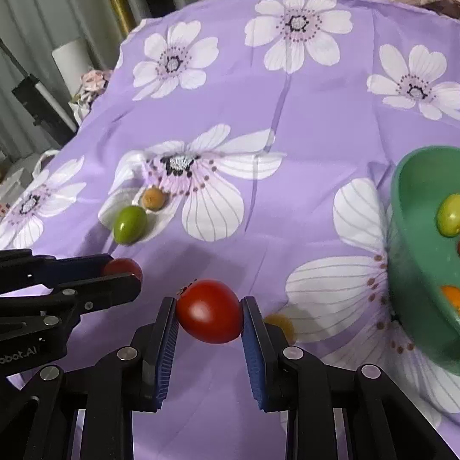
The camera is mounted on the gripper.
To push the bright tomato @ x=209, y=310 away from the green fruit @ x=130, y=222, which side of the bright tomato @ x=209, y=310 does my hand go on, right or left, from the camera's view? Return JSON.

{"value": "left"}

If the camera were centred on the green fruit @ x=130, y=222 and should pan to centre the bright tomato @ x=209, y=310, which pan direction would be an error, left or right? Return JSON.

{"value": "left"}

After exchanging the positions of the green fruit @ x=130, y=222 and the bright tomato @ x=209, y=310, would the camera see the bright tomato @ x=209, y=310 as the nearer of the two? Return JSON.

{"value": "no"}

With y measured upward from the image's bottom edge, which of the bright tomato @ x=209, y=310 or the green fruit @ x=130, y=222 comes first when sorting by y ascending? Return JSON.

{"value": "the bright tomato"}

